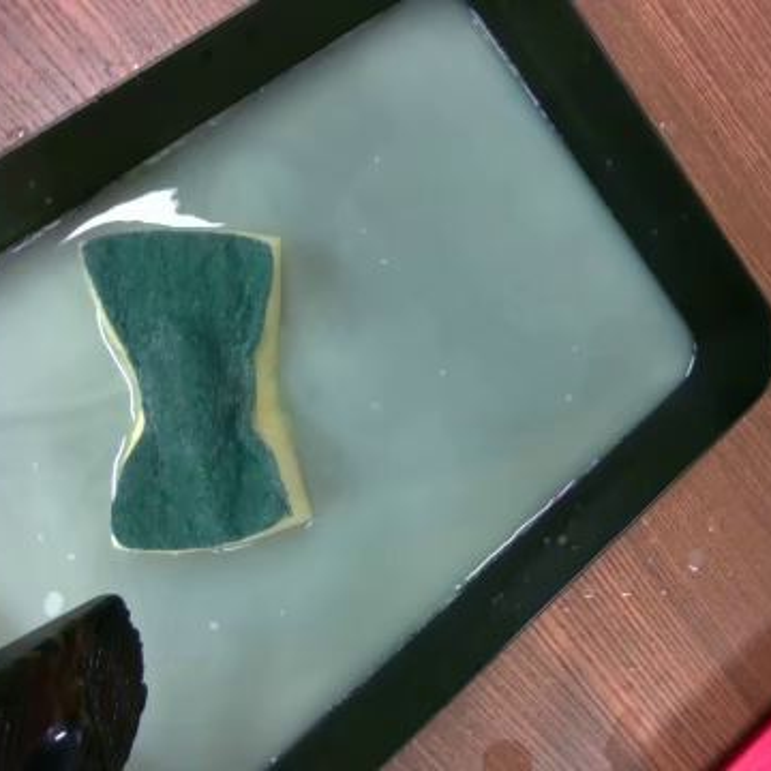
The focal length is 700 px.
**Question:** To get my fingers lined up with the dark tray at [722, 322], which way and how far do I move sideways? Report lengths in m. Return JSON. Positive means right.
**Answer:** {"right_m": 0.086}

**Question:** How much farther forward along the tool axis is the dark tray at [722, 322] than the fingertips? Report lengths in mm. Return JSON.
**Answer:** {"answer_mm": 167}

